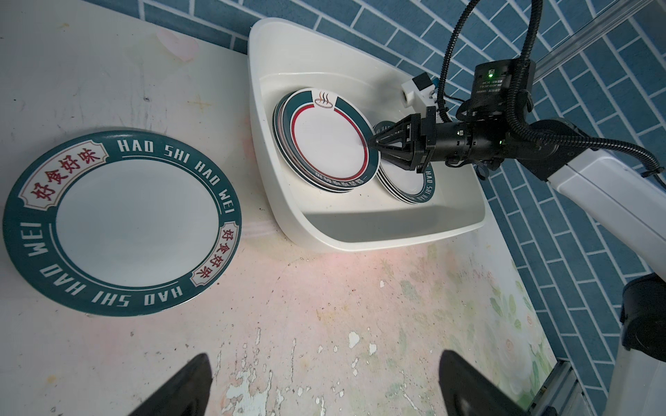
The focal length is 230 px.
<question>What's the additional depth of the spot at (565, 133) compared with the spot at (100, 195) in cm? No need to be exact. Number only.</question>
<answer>4</answer>
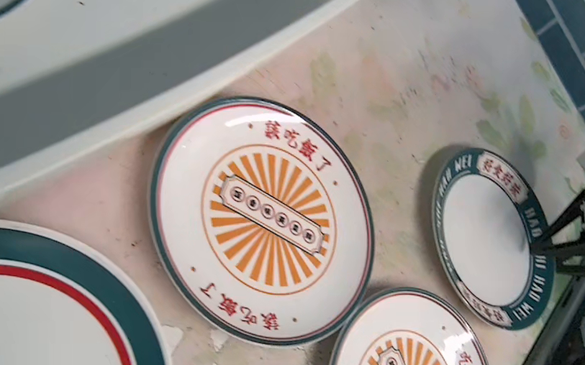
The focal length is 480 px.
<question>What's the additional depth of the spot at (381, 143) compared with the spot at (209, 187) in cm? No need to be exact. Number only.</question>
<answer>10</answer>
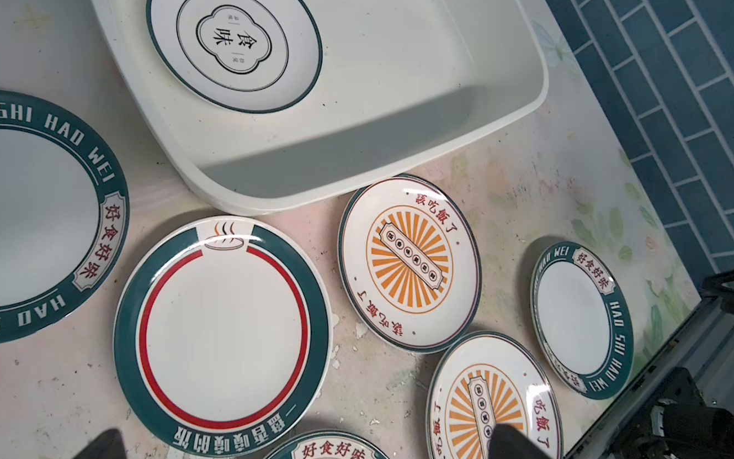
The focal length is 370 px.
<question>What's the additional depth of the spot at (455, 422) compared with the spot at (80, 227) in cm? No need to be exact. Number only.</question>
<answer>14</answer>
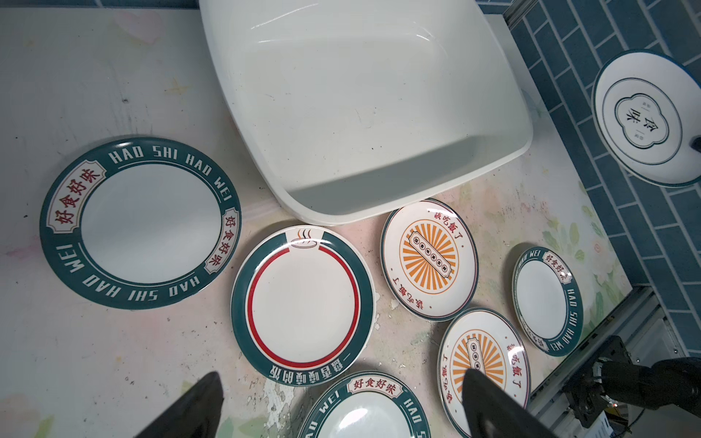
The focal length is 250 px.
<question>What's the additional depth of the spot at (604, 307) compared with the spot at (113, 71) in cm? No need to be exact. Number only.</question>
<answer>22</answer>
